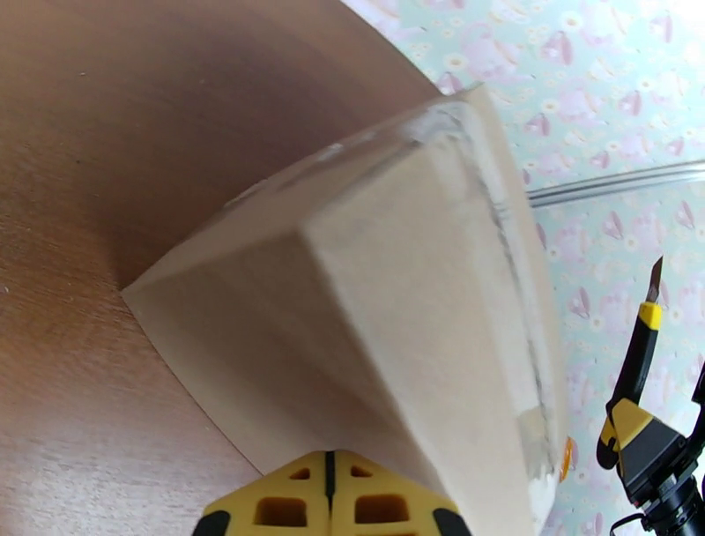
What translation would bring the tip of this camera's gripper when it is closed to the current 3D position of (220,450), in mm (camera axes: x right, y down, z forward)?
(-73, 59, 115)

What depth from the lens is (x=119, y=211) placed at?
179mm

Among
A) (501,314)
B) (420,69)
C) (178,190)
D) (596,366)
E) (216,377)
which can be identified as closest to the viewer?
(501,314)

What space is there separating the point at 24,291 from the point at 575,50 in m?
0.645

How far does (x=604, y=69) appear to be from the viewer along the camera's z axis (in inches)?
14.49

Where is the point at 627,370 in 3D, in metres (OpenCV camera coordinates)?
(0.241, 0.076, 0.221)

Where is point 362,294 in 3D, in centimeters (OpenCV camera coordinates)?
(0.5, 0.3, 6.7)

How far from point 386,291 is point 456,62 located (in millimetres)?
529

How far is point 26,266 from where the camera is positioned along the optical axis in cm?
13.9

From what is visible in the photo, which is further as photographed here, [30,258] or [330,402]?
[30,258]

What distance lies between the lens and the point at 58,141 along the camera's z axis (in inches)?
5.97

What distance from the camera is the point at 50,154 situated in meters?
0.149

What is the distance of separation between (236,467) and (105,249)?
0.155 meters

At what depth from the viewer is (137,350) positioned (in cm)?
18.0

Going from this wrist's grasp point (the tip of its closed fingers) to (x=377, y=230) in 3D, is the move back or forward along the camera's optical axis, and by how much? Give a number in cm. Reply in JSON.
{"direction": "back", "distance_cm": 2.0}

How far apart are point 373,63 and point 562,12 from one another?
11.15 inches

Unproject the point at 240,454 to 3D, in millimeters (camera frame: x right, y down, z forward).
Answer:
(-60, 113, 214)

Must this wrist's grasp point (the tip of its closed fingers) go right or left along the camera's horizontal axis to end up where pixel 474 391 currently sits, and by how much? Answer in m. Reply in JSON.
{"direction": "right", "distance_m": 0.037}

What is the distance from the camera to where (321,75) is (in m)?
0.303

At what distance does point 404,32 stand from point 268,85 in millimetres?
286

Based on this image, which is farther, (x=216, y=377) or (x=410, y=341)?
(x=216, y=377)

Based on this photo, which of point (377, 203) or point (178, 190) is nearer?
point (377, 203)

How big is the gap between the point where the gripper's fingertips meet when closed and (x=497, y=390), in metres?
0.053

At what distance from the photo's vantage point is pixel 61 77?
14.8cm

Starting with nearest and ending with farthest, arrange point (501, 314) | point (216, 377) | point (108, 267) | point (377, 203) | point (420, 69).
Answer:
point (377, 203), point (501, 314), point (216, 377), point (108, 267), point (420, 69)

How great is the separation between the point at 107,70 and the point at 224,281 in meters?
0.195

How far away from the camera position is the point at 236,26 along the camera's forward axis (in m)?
0.241
